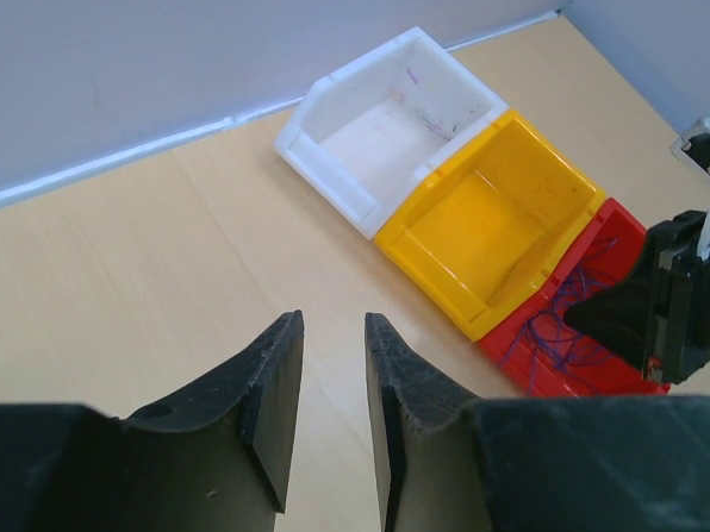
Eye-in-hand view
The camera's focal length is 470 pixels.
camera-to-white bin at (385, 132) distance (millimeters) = 469
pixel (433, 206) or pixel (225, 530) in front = pixel (225, 530)
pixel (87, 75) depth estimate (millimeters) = 293
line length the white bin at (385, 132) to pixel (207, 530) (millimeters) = 443
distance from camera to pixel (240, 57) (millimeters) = 360
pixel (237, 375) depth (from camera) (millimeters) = 92
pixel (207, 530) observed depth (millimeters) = 62
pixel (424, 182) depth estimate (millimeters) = 355
